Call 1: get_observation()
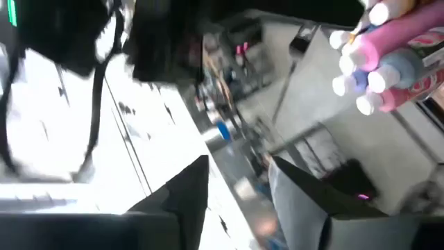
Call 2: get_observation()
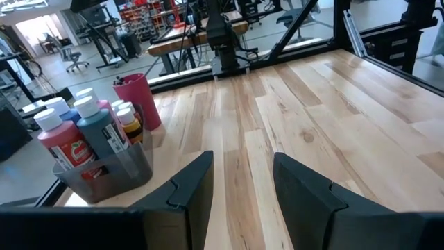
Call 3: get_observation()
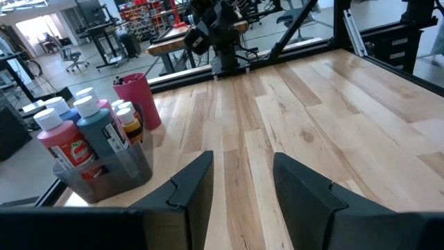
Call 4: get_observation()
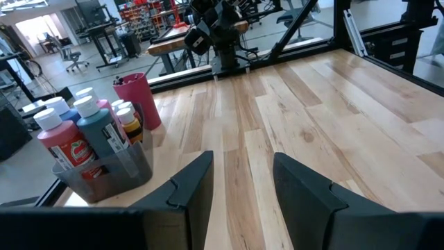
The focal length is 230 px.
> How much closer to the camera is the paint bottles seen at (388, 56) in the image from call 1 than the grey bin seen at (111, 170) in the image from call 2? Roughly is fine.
0.08m.
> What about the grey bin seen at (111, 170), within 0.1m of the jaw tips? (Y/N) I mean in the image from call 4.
N.
